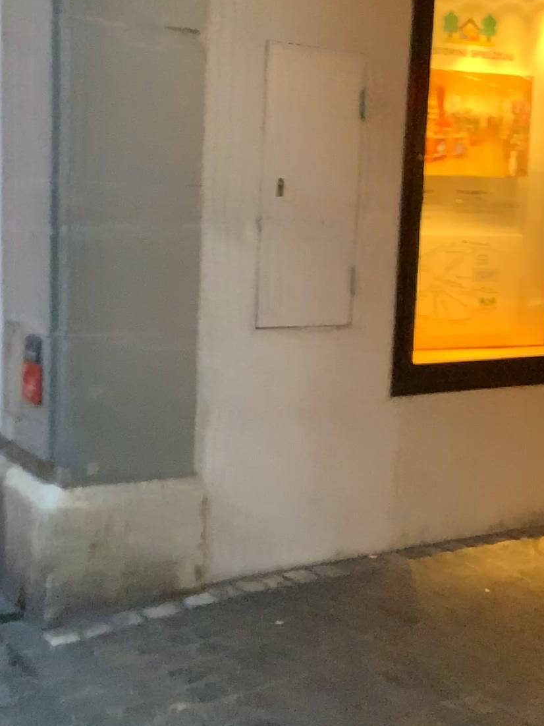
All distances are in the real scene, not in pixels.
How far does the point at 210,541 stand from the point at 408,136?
1503 mm

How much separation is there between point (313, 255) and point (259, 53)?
0.67 m

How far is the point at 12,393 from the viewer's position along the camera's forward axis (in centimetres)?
327

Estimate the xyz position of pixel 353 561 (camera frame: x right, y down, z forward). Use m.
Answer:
(0.28, 0.69, 3.70)

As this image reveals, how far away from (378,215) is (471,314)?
3.24ft

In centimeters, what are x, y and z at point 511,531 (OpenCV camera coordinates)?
(94, 66, 423)

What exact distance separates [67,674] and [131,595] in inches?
20.1

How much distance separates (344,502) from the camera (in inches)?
145

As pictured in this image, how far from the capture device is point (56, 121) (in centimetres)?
288

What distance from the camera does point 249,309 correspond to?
3346 mm

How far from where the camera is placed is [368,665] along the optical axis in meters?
2.81

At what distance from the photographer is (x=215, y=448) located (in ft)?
11.0

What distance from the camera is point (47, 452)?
3.05 metres

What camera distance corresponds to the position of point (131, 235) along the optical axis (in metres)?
3.06

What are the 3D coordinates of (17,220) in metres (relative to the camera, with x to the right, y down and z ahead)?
(-0.78, -0.44, 3.18)

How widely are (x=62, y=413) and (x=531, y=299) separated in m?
2.24

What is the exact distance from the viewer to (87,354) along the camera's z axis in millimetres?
3031
